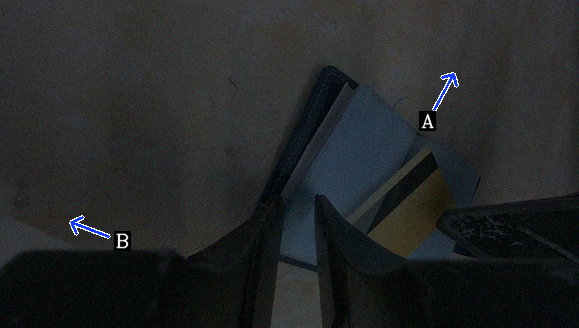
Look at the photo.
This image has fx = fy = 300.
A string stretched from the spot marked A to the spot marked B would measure 20.5 cm.
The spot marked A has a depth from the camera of 17.6 cm.
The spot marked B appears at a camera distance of 10.6 cm.
